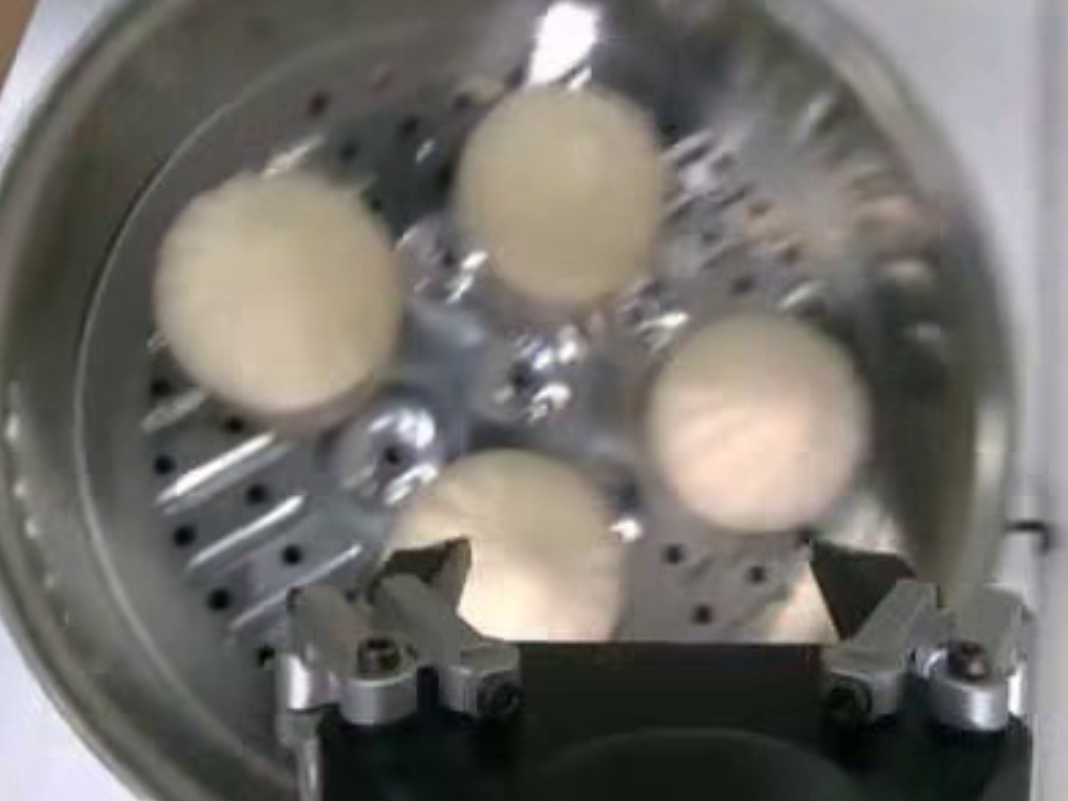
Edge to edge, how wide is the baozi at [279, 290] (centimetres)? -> Best guess: 7.5 centimetres.
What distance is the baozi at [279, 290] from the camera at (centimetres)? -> 27.3 centimetres, roughly.
